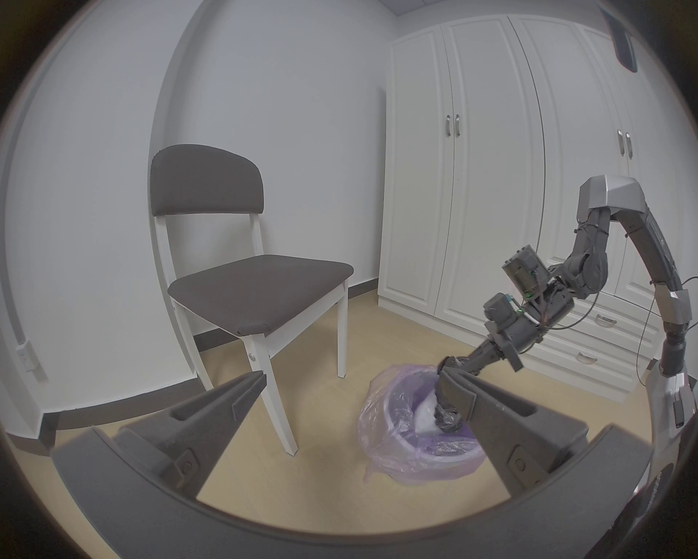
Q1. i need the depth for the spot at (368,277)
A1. The camera is 144.9cm from the spot at (368,277).

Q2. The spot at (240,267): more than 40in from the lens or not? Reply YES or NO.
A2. NO

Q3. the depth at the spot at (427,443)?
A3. 23.6cm, roughly.

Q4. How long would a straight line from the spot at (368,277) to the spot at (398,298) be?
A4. Estimated: 39.5cm.

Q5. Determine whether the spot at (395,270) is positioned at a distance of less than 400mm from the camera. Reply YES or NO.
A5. NO

